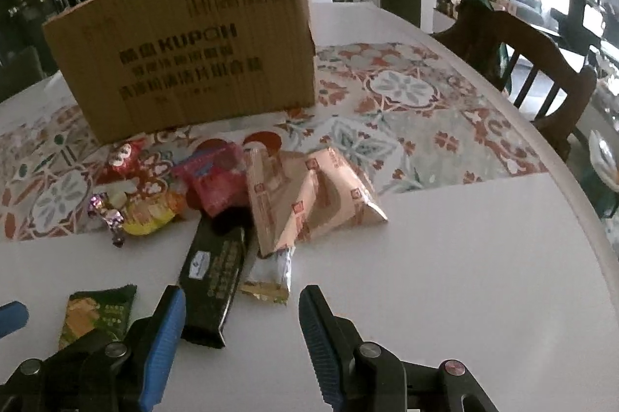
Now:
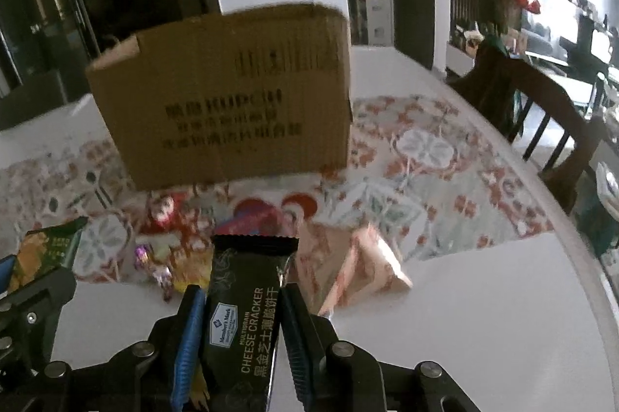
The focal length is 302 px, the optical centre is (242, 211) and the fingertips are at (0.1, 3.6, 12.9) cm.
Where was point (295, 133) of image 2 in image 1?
[255, 68]
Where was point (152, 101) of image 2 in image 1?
[106, 49]
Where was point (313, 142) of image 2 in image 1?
[275, 78]
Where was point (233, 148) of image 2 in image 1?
[191, 88]
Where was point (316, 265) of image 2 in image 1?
[271, 195]
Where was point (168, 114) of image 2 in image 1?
[123, 59]
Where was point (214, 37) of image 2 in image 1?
out of view
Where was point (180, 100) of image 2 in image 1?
[133, 44]
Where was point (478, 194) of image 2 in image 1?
[460, 131]
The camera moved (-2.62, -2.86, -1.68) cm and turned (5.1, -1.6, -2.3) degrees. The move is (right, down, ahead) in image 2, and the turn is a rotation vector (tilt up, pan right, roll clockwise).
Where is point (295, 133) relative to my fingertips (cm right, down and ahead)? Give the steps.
In image 1: (255, 68)
Lens distortion: too large to triangulate
Depth by eye ~ 26.2 cm
Right of the camera ~ 4.8 cm
Down from the camera ~ -7.0 cm
From the fingertips = (right, down, depth) - fingertips = (4.8, -7.0, 26.2) - (0.1, 3.6, 12.9) = (4.7, -10.6, 13.3) cm
Would the fingertips close on that exact spot? no
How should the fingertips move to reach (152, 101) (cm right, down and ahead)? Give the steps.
In image 1: (106, 49)
Lens distortion: too large to triangulate
Depth by eye ~ 24.5 cm
Right of the camera ~ -7.9 cm
Down from the camera ~ -9.7 cm
From the fingertips = (right, down, depth) - fingertips = (-7.9, -9.7, 24.5) - (0.1, 3.6, 12.9) = (-8.0, -13.3, 11.6) cm
Would the fingertips close on that exact spot? no
